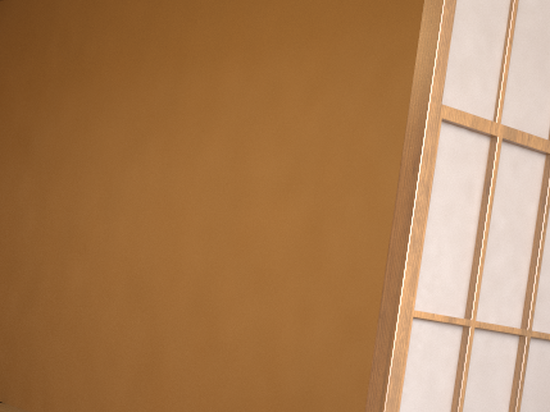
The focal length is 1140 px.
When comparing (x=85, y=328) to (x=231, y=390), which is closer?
(x=231, y=390)

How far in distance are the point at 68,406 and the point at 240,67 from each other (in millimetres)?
2049

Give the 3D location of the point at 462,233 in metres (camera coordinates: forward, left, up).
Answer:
(3.26, -0.53, -0.08)

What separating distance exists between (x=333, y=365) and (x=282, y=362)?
1.03 feet

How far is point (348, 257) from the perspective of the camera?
4424 millimetres

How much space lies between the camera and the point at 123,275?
18.7 feet

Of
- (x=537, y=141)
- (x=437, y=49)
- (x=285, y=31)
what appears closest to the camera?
(x=437, y=49)

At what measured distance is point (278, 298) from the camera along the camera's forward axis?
185 inches

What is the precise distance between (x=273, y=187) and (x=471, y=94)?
1631mm

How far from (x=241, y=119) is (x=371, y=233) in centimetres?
107

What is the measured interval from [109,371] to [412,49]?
7.70 ft

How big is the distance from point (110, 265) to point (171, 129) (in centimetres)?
79

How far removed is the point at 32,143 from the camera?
22.2ft

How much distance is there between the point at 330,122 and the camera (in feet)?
15.3

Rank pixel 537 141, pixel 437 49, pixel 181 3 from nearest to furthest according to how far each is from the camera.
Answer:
pixel 437 49 < pixel 537 141 < pixel 181 3

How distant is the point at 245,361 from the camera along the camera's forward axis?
4812mm

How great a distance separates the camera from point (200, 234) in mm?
5241

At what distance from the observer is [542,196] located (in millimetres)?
1826

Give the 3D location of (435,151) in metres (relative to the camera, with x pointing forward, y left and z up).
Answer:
(1.66, -0.23, 0.08)

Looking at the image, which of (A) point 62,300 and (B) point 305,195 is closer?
(B) point 305,195

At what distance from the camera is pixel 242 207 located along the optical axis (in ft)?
16.5

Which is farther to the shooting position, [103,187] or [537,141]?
[103,187]

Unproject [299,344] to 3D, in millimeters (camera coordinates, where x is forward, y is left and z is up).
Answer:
(4555, -98, -560)
